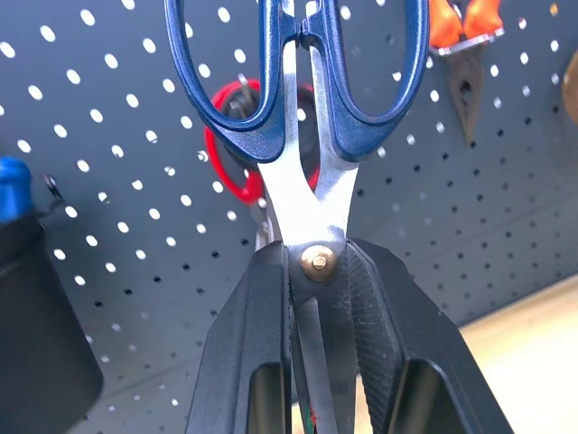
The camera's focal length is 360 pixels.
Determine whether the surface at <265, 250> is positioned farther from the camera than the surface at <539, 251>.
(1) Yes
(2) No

(2)

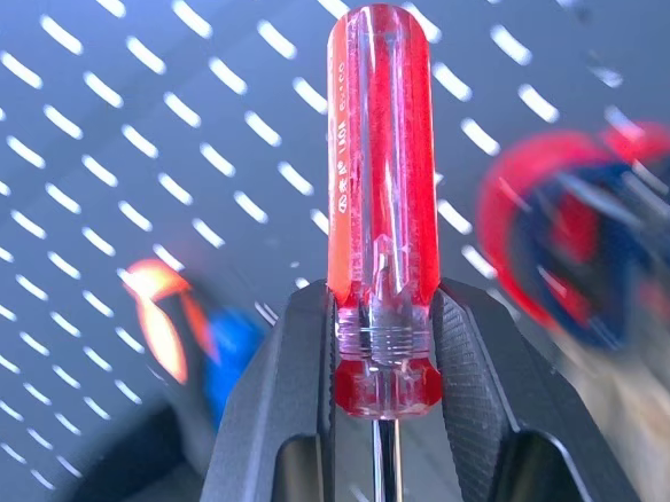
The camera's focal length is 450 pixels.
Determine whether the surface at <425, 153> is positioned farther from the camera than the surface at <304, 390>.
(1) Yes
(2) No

(1)

